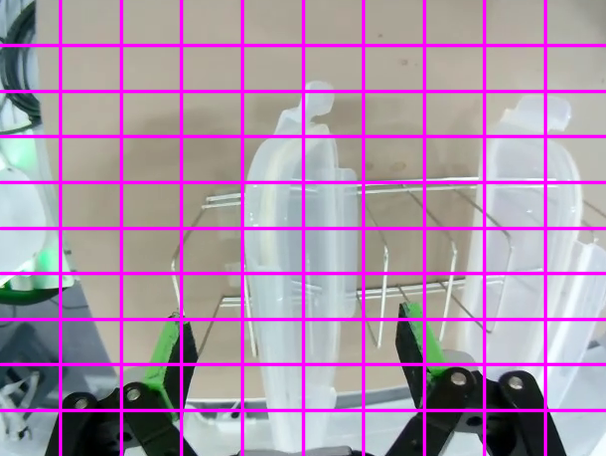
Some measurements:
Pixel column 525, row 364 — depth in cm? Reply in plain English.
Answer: That's 14.2 centimetres.
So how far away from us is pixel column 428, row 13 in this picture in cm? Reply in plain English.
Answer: It's roughly 22.4 centimetres from the lens.
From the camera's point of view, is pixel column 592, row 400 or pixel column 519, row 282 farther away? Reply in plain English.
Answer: Farther: pixel column 592, row 400
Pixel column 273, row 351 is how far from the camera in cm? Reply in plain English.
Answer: It's 13.1 centimetres away.
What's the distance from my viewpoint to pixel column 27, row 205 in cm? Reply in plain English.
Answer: I'd say 37.8 centimetres.
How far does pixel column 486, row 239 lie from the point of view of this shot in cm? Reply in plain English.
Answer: I'd estimate 23.2 centimetres.
